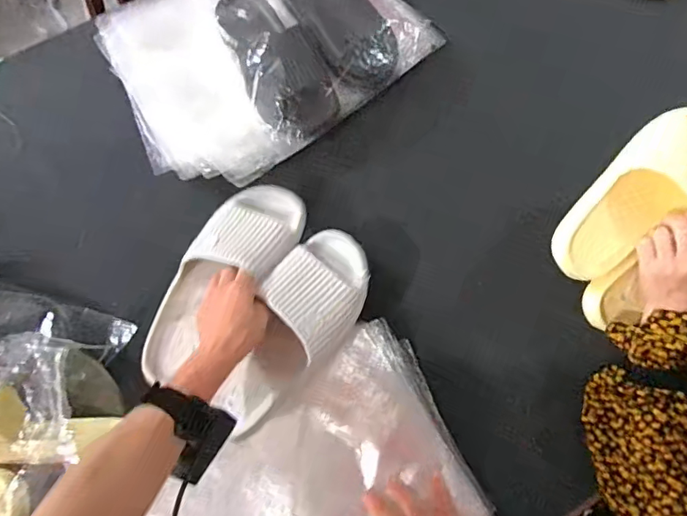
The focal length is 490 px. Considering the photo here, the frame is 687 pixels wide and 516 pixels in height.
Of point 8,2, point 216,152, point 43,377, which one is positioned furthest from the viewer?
point 8,2

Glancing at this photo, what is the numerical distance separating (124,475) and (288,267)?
0.256m

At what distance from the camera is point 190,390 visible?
17.50 inches

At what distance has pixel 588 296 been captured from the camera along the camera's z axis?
57.2cm

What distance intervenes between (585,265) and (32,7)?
2377 mm

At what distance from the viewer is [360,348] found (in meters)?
0.585

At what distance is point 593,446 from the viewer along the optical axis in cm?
56.3

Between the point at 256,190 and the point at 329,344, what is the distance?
0.211 m

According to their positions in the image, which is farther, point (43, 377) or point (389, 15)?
point (389, 15)

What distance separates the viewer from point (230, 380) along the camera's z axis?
21.54 inches

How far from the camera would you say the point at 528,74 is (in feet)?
2.968

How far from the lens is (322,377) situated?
0.588m

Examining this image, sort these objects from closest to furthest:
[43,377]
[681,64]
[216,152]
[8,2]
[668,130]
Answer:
1. [43,377]
2. [668,130]
3. [216,152]
4. [681,64]
5. [8,2]

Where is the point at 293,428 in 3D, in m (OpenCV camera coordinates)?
(-0.059, 0.203, 0.592)

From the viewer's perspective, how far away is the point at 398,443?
1.901 ft

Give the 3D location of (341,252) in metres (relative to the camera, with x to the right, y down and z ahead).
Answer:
(-0.002, -0.006, 0.582)

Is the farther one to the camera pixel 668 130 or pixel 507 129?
pixel 507 129

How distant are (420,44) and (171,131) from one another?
38.1 cm

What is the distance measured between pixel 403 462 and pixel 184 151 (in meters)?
0.502

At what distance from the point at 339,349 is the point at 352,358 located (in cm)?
2.2

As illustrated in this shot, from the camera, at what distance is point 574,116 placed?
2.960 ft

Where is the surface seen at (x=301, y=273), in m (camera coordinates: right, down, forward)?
(-0.046, 0.017, 0.549)

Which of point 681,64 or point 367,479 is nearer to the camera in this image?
point 367,479
